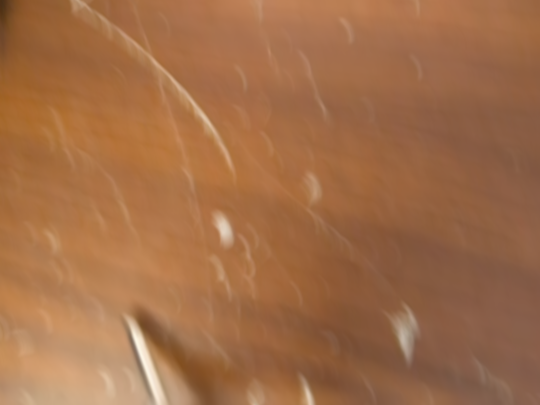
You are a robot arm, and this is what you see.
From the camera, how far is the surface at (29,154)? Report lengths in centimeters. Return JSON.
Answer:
{"value_cm": 15.1}
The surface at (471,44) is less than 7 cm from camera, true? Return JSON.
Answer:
{"value": false}
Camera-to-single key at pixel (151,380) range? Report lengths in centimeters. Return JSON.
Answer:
{"value_cm": 14.3}
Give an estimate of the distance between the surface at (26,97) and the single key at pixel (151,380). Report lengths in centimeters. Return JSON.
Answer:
{"value_cm": 9.4}
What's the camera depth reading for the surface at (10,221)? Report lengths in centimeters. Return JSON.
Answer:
{"value_cm": 14.8}
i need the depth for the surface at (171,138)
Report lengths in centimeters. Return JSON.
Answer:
{"value_cm": 15.5}
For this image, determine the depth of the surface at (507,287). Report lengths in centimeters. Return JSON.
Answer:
{"value_cm": 15.7}
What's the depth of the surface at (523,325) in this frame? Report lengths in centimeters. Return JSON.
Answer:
{"value_cm": 15.6}
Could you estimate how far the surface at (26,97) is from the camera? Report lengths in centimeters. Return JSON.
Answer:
{"value_cm": 15.3}
